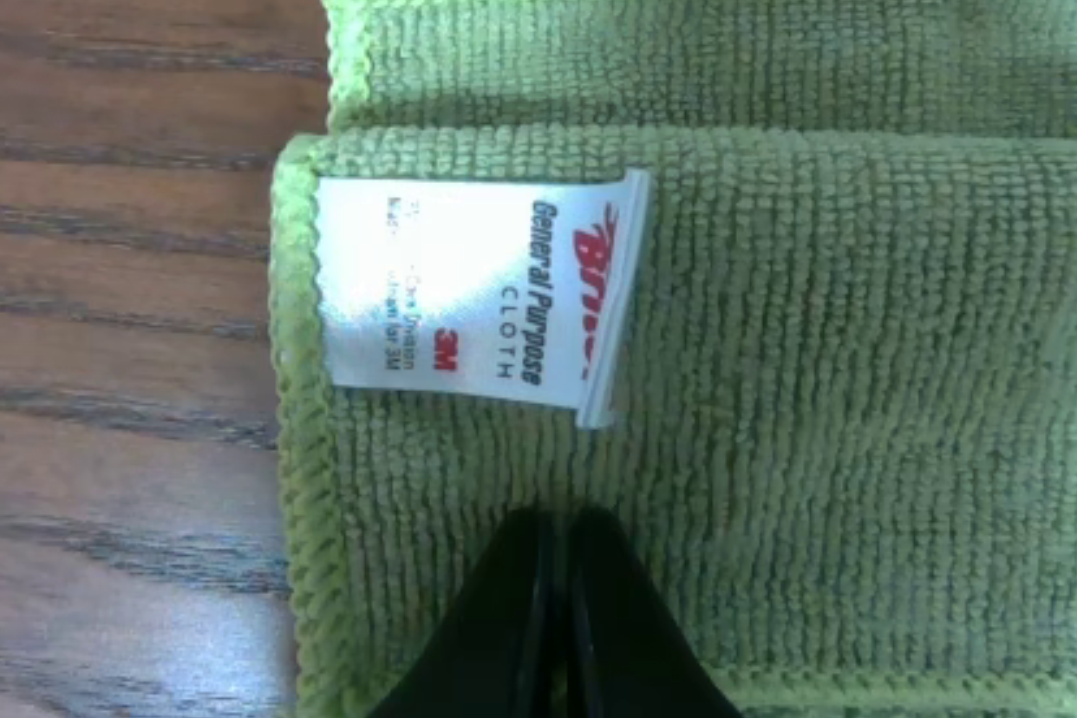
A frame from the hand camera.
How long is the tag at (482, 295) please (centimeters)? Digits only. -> 3.2
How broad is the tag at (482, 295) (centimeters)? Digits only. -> 2.2
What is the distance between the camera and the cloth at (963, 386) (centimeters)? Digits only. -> 8.7
